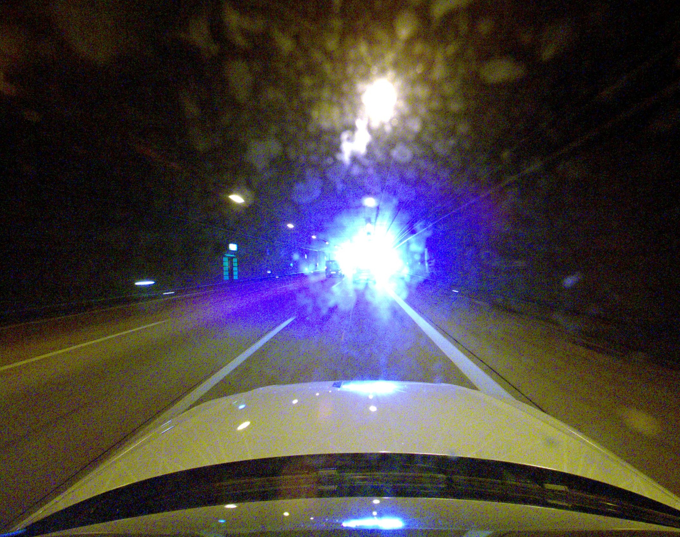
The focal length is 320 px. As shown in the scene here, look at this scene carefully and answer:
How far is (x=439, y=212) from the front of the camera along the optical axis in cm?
1815

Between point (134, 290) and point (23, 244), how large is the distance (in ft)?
16.7

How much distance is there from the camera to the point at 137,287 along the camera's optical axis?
15666 mm

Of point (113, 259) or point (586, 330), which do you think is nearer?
point (586, 330)

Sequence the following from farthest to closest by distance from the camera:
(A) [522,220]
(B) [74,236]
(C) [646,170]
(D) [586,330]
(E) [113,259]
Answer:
1. (E) [113,259]
2. (B) [74,236]
3. (A) [522,220]
4. (D) [586,330]
5. (C) [646,170]

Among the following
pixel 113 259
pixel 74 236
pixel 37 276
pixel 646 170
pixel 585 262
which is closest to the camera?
pixel 646 170

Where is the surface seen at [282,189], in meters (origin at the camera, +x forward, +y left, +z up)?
(14.70, 2.62, 3.60)

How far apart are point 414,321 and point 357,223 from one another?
2065 centimetres

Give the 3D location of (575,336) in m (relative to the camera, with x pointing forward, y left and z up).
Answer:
(6.19, -4.76, -1.36)

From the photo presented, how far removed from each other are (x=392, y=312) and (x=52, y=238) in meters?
12.1

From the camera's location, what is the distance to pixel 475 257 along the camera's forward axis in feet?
47.3

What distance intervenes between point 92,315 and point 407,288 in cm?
1515

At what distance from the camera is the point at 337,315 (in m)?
9.57

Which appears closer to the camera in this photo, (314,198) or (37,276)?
(37,276)

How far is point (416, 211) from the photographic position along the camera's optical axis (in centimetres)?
2261

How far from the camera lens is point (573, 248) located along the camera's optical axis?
757 centimetres

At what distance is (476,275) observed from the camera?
1441 cm

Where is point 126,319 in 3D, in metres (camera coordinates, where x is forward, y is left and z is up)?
(9.53, 6.18, -1.47)

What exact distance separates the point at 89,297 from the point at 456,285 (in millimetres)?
17096

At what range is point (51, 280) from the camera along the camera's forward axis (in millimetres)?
11529

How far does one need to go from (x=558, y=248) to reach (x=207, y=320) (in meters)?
9.74

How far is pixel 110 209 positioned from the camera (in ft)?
46.6

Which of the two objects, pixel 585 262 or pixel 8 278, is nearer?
pixel 585 262
